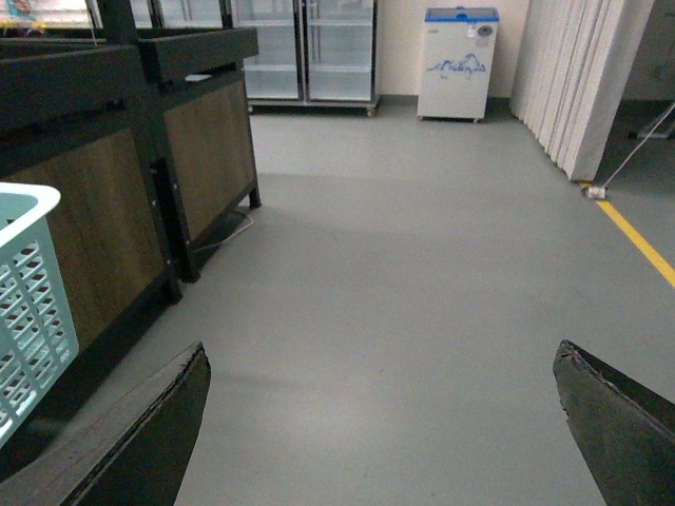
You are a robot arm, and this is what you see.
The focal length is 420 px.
[request] How far is the basket located at (26, 306) displaced sideways from the gripper fingers?
[reply] Just about 31.1 centimetres to the left.
[request] What is the depth gap between the gripper fingertips and the basket located at (26, 306), along the approach direction only?
[reply] I'd say 24.9 centimetres.
